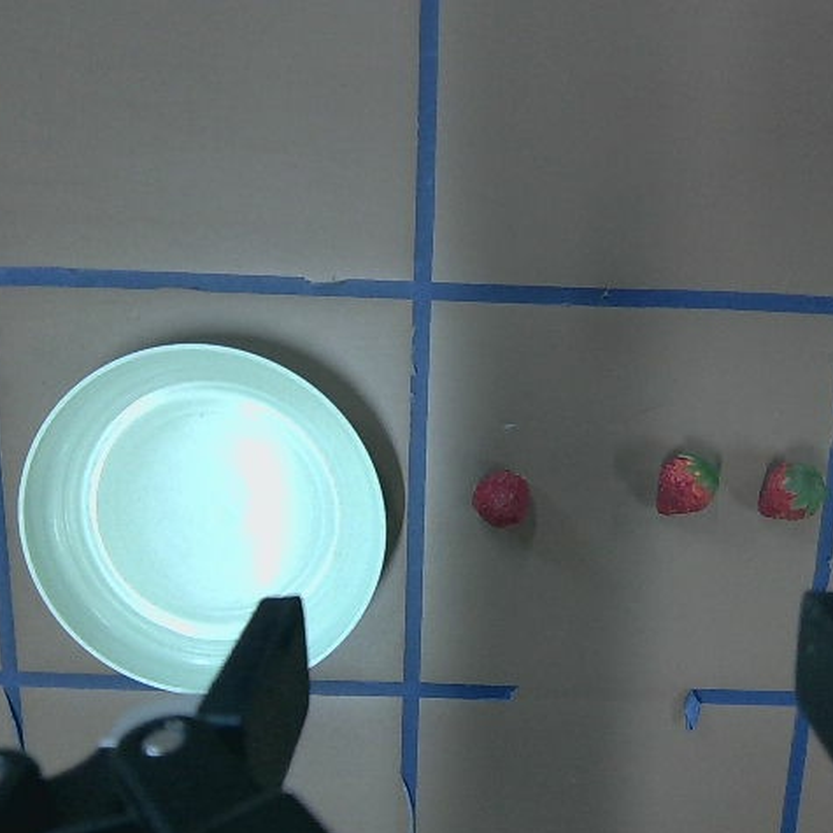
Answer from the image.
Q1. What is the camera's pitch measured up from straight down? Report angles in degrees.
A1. 12 degrees

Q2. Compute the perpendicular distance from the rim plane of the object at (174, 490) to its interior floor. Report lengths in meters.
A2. 0.020 m

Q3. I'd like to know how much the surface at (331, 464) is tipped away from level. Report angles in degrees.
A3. 20 degrees

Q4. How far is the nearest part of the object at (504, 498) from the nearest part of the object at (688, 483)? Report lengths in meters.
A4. 0.069 m

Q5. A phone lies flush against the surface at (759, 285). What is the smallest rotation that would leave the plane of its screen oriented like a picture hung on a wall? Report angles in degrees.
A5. 90 degrees

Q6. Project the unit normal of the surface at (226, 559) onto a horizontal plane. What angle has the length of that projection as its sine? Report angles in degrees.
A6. 1 degree

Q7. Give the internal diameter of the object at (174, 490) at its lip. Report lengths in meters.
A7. 0.180 m

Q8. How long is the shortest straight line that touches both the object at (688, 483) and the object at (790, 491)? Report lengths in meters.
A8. 0.029 m

